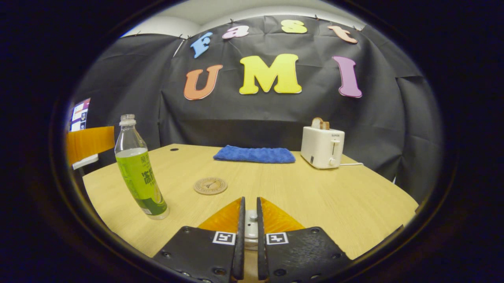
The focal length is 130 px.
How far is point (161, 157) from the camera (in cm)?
51.8
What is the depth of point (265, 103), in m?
0.651
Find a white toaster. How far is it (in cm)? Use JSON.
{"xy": [323, 140], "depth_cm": 40.2}
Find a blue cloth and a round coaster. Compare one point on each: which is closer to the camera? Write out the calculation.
Blue cloth: at (265, 155), depth ≈ 55.2 cm
Round coaster: at (210, 186), depth ≈ 30.7 cm
Comparison: 30.7 < 55.2
Answer: round coaster
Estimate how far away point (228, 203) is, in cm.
24.2
